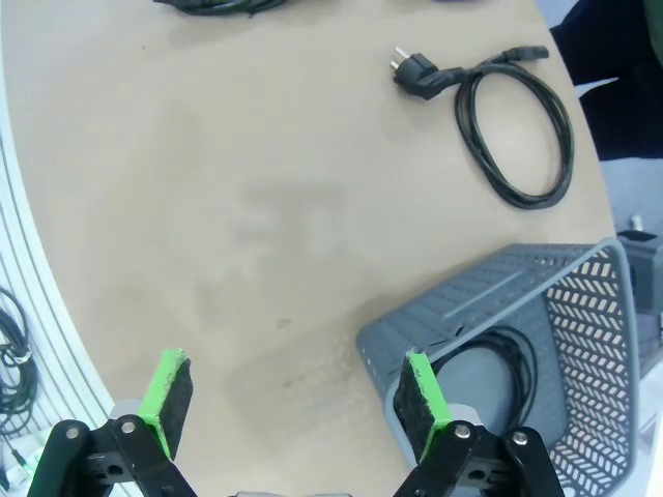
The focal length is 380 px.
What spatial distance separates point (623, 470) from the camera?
0.907ft

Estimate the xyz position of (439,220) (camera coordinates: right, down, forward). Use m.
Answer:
(0.097, -0.033, 0.334)

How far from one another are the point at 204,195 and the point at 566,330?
14.95 inches

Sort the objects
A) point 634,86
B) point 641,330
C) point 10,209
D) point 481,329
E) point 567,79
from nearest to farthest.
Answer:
point 481,329 → point 10,209 → point 567,79 → point 634,86 → point 641,330

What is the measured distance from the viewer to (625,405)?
0.268 meters

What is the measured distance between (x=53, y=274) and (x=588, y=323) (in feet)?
1.672

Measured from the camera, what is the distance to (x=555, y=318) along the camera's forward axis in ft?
1.154

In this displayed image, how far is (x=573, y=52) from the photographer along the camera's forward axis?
0.608 meters

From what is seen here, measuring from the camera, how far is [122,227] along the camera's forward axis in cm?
29.2

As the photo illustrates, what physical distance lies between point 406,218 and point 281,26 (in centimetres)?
21.4

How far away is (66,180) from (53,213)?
0.034 m

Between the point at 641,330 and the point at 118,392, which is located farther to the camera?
the point at 641,330

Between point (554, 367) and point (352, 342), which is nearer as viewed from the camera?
point (352, 342)

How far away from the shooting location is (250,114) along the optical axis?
30.2 cm

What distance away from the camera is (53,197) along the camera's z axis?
0.924ft

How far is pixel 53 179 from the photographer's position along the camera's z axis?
281 millimetres

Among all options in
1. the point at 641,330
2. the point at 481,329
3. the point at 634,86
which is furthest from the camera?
the point at 641,330

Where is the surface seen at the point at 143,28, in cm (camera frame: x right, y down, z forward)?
(-18.4, -22.0, 28.5)

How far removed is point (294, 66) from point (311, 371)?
0.272 metres

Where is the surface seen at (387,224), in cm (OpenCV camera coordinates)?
(4.8, -2.7, 32.6)

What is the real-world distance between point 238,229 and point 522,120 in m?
0.302

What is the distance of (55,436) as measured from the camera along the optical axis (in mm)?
72
